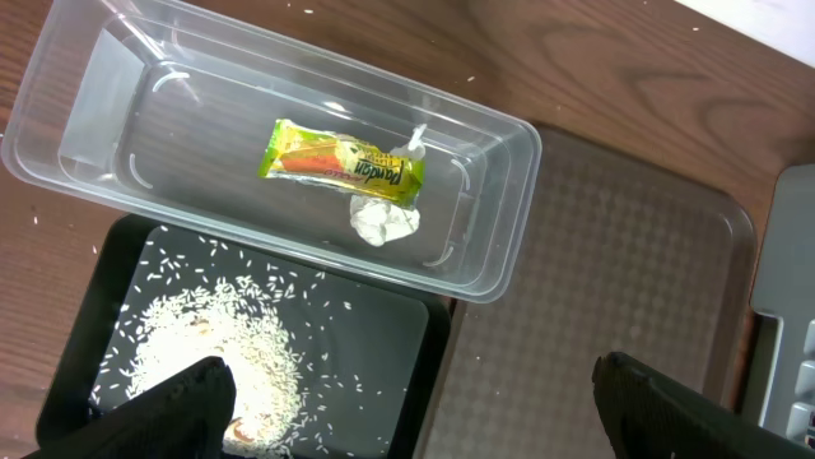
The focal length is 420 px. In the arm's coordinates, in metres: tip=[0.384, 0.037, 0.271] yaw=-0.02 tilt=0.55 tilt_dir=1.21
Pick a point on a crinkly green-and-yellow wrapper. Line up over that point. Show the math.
Crinkly green-and-yellow wrapper: at (312, 157)
Spot straight below the gripper: (345, 287)
Offset right in the image ≈ -0.030 m
Offset up in the image ≈ 0.107 m
Image right, in the arm's axes = (cos(yaw), sin(yaw)) = (cos(-0.02), sin(-0.02)) = (1.000, -0.020)
Image up, in the arm's axes = (-sin(yaw), cos(yaw)) = (0.020, 1.000)
Move = offset right · image right + offset up · image up = -0.030 · (1.000, -0.020) + 0.107 · (0.020, 1.000) = (-0.028, 0.108) m
Goal = tip + move = (0.384, 0.037) + (-0.028, 0.108) = (0.356, 0.145) m
Length of the move = √((-0.028)² + 0.108²) = 0.112 m
Already lined up (within 0.02 m)? 0.112 ≥ 0.02, so no
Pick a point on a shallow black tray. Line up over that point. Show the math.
Shallow black tray: at (400, 408)
Spot straight below the gripper: (345, 287)
Offset right in the image ≈ 0.050 m
Offset up in the image ≈ -0.109 m
Image right, in the arm's axes = (cos(yaw), sin(yaw)) = (cos(-0.02), sin(-0.02)) = (1.000, -0.020)
Image up, in the arm's axes = (-sin(yaw), cos(yaw)) = (0.020, 1.000)
Move = offset right · image right + offset up · image up = 0.050 · (1.000, -0.020) + (-0.109) · (0.020, 1.000) = (0.048, -0.110) m
Goal = tip + move = (0.384, 0.037) + (0.048, -0.110) = (0.432, -0.073) m
Length of the move = √(0.048² + (-0.110)²) = 0.120 m
Already lined up (within 0.02 m)? 0.120 ≥ 0.02, so no
